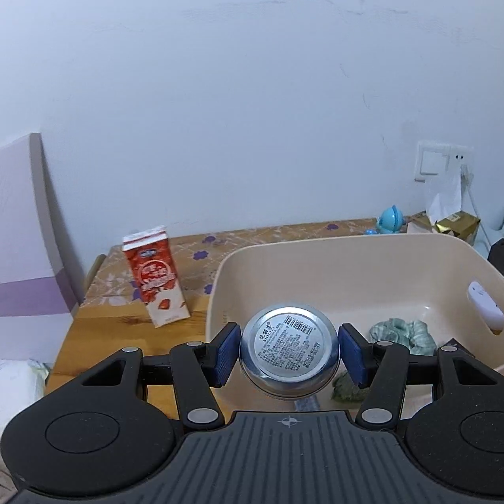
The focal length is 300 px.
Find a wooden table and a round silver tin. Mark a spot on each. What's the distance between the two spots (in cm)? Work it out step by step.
Wooden table: at (105, 336), depth ≈ 34.9 cm
Round silver tin: at (290, 349), depth ≈ 12.4 cm
Offset across the image ≈ 27.1 cm
Depth offset = 34.9 − 12.4 = 22.5 cm
Straight-line distance = √(offset across the image² + depth offset²) = √(27.1² + 22.5²) = 35.2 cm
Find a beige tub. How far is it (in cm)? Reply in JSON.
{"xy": [378, 253], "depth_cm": 33.8}
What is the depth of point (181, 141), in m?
0.47
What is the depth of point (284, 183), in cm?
55.3
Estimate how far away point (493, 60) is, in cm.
44.1
